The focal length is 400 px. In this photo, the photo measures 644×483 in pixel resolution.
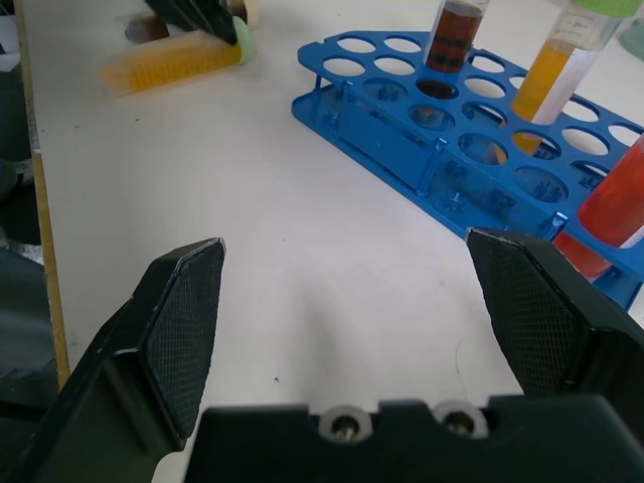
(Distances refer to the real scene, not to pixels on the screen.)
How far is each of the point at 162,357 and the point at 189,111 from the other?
0.799 feet

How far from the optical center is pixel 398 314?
192mm

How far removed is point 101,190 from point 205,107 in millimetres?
98

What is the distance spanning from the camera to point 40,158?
0.232 m

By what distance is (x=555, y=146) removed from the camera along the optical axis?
231mm

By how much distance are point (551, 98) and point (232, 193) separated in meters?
0.191

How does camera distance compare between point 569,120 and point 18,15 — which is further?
point 18,15

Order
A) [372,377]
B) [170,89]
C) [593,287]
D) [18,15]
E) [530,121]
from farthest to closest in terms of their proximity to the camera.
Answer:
[18,15] > [170,89] > [530,121] > [372,377] > [593,287]

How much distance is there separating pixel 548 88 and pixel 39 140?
30.2 centimetres

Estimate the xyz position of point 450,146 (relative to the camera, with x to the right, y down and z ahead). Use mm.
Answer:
(72, -51, 215)

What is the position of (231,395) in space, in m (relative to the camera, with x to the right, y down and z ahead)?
(-0.033, 0.061, 0.157)

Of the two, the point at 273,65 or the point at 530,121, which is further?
the point at 273,65

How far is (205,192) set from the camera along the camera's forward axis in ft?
0.746

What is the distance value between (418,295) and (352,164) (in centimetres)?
10.4

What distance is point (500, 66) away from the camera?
319mm

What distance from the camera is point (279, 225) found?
0.219m

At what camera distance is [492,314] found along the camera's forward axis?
0.091 m

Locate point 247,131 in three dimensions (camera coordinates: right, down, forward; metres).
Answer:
(-0.047, -0.074, 0.270)

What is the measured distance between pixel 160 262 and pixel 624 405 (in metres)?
0.081

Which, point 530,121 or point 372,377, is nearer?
point 372,377

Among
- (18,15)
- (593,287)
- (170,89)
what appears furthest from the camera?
(18,15)

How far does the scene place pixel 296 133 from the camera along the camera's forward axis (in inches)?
10.87

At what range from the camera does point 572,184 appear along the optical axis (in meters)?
0.207
